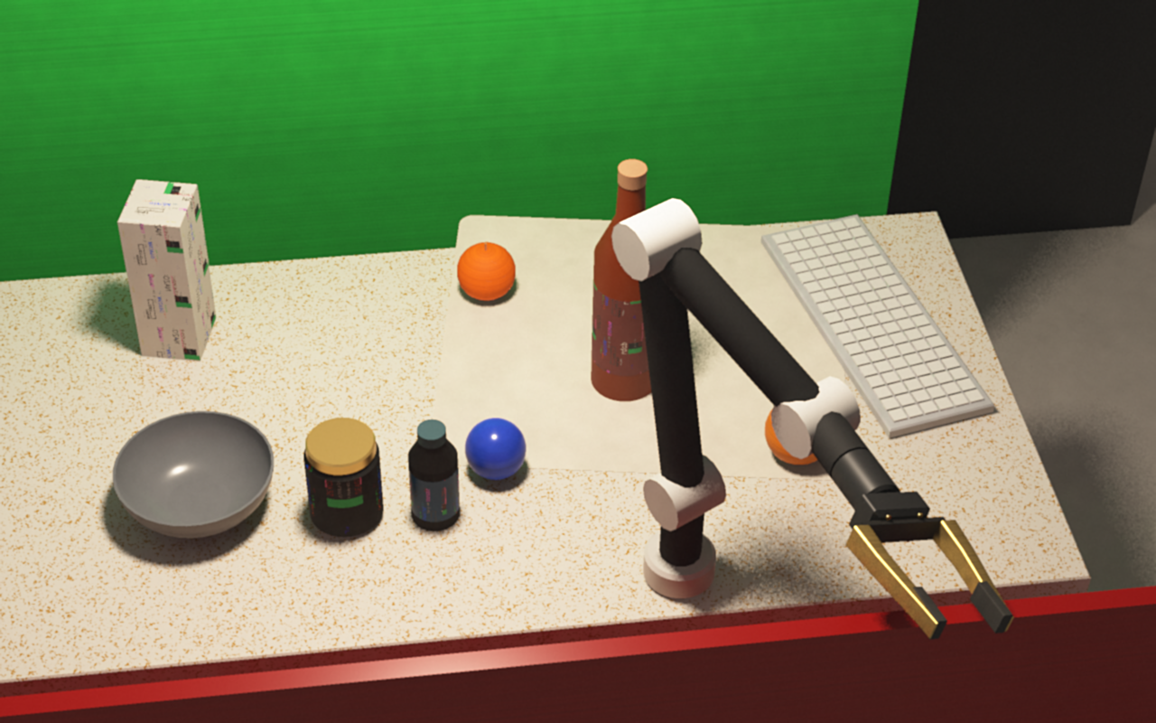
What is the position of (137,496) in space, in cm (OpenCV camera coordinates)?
(-46.5, 14.3, 212.5)

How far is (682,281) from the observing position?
1.830 metres

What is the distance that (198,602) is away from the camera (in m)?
2.045

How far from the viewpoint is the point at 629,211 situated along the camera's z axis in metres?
2.109

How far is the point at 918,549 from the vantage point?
211.2cm

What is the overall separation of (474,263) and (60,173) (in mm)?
599

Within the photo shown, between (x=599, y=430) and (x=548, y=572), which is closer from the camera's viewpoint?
(x=548, y=572)

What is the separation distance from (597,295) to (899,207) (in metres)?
1.433

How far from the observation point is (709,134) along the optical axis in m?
2.668

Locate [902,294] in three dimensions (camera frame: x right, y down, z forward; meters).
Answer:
(0.384, -0.080, 2.383)

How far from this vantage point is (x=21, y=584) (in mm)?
2059

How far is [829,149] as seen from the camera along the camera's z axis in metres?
2.713

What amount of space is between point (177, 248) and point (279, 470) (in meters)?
0.267

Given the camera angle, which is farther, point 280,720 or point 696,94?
point 696,94

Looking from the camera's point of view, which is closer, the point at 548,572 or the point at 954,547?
the point at 954,547

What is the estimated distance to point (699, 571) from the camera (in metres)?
2.039

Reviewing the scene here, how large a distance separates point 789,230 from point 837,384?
636 millimetres
